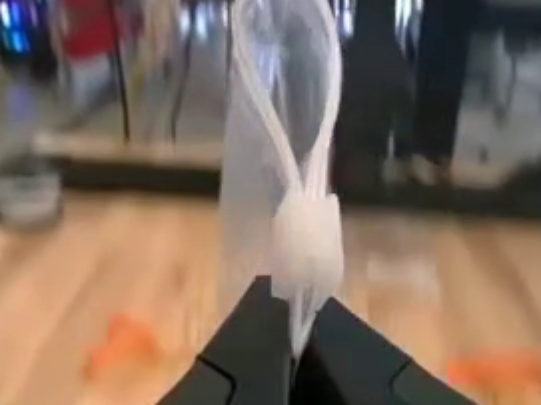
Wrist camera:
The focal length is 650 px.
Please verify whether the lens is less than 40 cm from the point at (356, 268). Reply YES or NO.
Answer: NO
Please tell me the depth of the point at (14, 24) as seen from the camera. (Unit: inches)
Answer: Roughly 163.7 in.
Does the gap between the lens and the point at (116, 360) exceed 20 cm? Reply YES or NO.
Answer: YES
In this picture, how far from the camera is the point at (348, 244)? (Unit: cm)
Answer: The point at (348, 244) sits about 59.9 cm away.
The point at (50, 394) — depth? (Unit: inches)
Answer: Somewhere near 14.9 in.
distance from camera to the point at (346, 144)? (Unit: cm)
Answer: 65.5 cm, roughly.
